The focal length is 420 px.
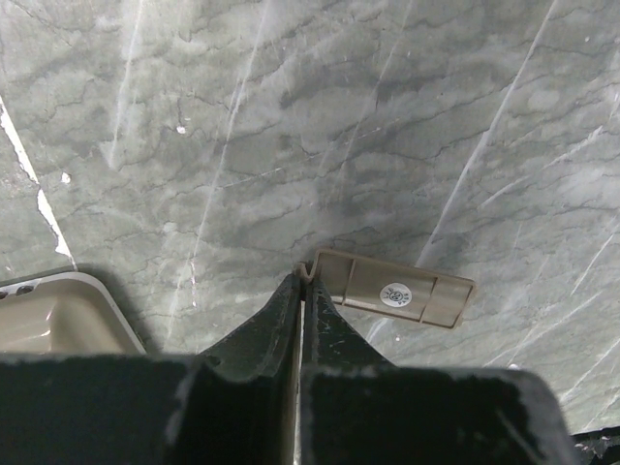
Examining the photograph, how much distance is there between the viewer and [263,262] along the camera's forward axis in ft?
0.48

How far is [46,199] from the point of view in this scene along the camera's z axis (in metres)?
0.12

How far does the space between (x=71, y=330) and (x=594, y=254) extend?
193 millimetres

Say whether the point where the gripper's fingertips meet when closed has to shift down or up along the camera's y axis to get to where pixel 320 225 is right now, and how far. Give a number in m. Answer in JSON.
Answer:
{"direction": "up", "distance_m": 0.021}

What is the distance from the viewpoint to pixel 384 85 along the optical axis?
11.9 cm

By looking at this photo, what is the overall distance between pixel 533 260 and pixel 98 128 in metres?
0.16

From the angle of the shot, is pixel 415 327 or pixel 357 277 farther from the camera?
pixel 415 327

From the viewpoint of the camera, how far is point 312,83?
0.12 meters

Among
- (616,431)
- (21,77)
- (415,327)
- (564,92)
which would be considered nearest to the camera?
(21,77)

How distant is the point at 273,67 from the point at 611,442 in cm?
30.2

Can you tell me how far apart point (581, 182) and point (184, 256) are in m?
0.14

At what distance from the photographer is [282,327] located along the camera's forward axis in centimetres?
9.6

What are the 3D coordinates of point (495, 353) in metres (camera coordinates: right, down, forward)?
(0.086, 0.056, 0.191)

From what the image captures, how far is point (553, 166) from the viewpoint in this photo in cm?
14.0

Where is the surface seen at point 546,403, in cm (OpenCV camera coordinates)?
(1.8, 1.3, 3.1)

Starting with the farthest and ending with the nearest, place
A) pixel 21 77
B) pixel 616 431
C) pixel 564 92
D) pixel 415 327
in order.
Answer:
1. pixel 616 431
2. pixel 415 327
3. pixel 564 92
4. pixel 21 77

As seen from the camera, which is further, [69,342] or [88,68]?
[69,342]

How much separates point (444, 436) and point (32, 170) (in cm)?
12.9

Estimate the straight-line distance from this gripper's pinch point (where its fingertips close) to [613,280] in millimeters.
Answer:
136

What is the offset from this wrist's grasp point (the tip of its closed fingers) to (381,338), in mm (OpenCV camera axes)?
(31, 26, 25)

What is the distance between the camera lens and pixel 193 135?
0.12m

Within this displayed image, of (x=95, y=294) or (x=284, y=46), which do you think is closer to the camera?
(x=284, y=46)

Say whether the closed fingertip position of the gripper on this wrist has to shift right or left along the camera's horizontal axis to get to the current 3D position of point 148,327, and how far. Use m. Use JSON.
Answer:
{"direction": "left", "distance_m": 0.058}

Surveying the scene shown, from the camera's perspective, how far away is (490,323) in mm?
179

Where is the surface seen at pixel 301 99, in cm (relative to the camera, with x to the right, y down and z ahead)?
(-0.2, -3.7, 11.8)

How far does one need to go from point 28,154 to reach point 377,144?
0.10 meters

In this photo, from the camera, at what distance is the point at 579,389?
0.718 ft
